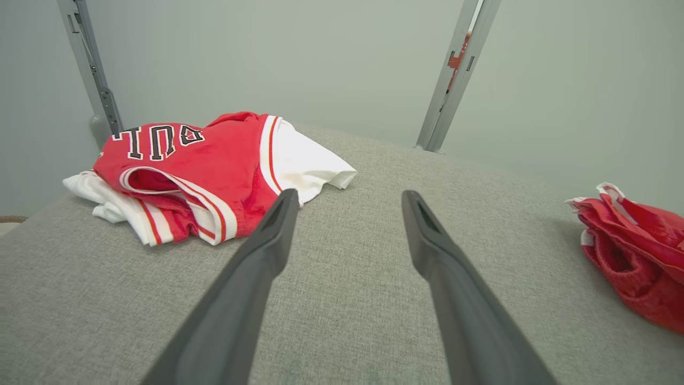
**How far back from the lens is the spot at 470,238? In cm, please. A rough figure will do. Say it as you would aloud.**
twenty-six centimetres

**Determine the distance from the spot at 129,83 to the spot at 204,344. In cm, please. A rough figure will do. Say it as you would aloud.**
one hundred one centimetres

**Which would the camera see as farther away: the spot at 367,258 or the spot at 129,83?**
the spot at 129,83

**How far back from the lens is the spot at 204,344? In cm, please. A rough figure will do. Say it as you would aloud.**
five centimetres

